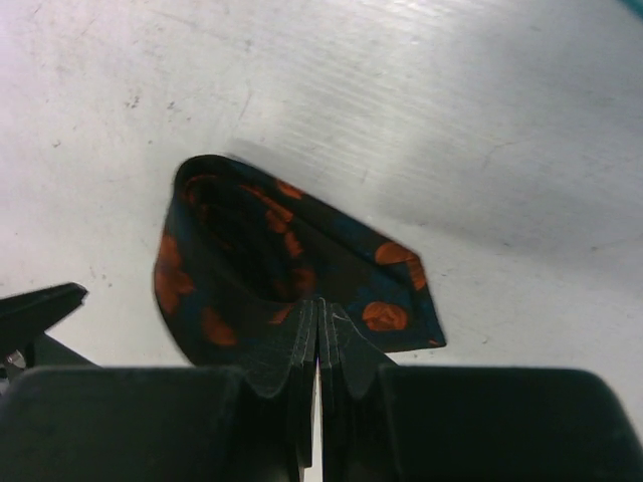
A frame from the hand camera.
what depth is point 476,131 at 16.1 cm
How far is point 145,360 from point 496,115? 32.1 cm
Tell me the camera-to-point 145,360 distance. 33.4 cm
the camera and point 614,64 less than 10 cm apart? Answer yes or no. No
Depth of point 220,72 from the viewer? 19.1 cm
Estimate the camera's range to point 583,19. 13.3 cm
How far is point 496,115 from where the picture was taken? 15.6 cm
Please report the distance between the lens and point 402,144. 17.4 cm
